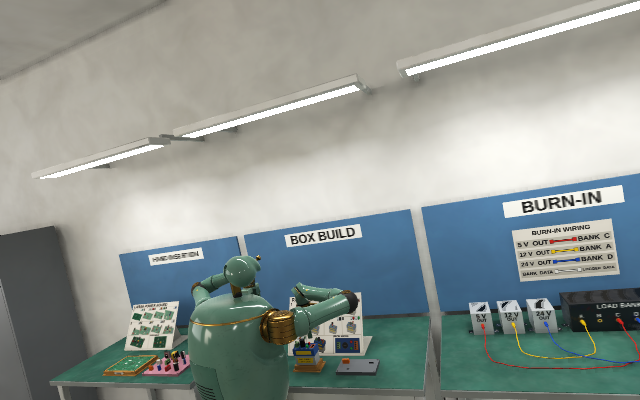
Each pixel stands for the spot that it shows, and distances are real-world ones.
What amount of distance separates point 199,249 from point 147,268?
0.526 m

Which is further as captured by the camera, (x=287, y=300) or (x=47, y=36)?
(x=47, y=36)

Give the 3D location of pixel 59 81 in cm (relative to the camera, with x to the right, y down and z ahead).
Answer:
(-204.4, -93.0, 274.0)

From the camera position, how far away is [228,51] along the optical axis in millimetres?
2217

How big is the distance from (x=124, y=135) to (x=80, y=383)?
164.9 centimetres

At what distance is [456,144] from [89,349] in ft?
11.026

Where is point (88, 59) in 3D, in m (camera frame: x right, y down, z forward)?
(-1.732, -1.051, 2.613)

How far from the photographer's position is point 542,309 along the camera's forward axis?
5.168 feet

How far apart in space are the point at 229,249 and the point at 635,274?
2.227 meters

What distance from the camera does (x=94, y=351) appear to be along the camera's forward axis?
9.862 ft

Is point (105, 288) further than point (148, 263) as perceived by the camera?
Yes

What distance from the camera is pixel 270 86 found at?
2152mm

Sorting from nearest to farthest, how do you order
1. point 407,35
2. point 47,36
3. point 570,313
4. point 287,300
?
point 570,313 < point 407,35 < point 287,300 < point 47,36

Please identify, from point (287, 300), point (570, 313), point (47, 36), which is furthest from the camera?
point (47, 36)

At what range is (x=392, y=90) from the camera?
1.915 metres

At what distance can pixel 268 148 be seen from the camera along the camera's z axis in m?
2.210

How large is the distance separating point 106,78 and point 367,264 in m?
2.312

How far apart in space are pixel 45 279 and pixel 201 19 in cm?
238.6

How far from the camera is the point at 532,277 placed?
178.3 cm

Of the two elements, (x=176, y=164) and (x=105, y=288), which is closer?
(x=176, y=164)

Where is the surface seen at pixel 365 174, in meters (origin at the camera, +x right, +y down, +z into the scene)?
(0.264, -0.148, 2.024)

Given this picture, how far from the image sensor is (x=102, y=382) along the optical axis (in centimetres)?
199.7

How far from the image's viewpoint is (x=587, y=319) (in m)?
1.516
